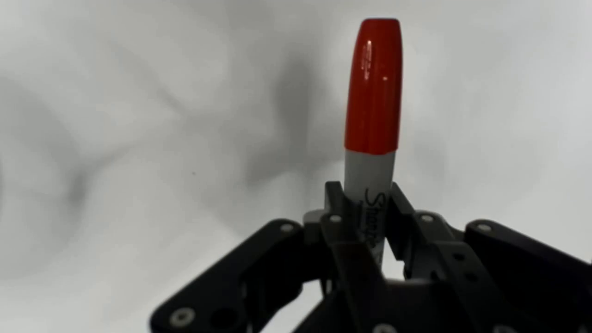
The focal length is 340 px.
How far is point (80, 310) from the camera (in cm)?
24.7
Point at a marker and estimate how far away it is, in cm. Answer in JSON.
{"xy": [373, 117], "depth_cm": 13.6}
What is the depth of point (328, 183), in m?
0.166
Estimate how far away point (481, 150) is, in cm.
24.0
